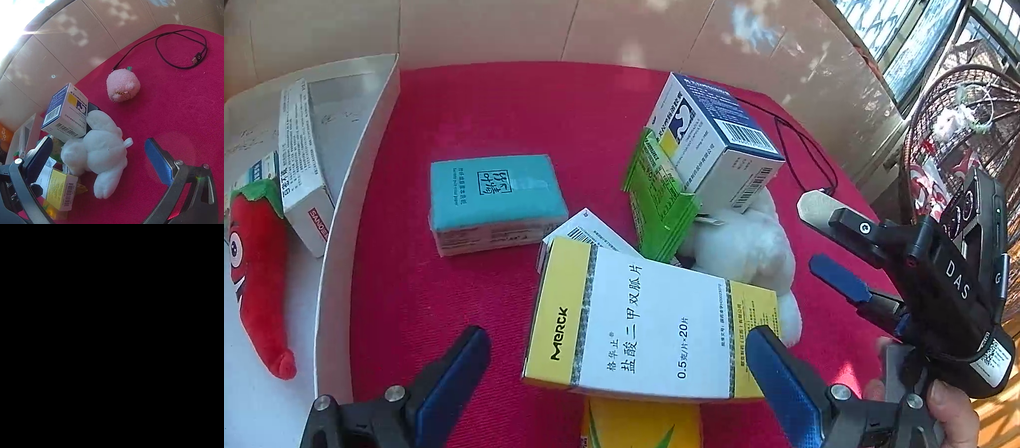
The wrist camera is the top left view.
the cloth @ 190,116/the pink plush ball @ 123,86 closer to camera:
The cloth.
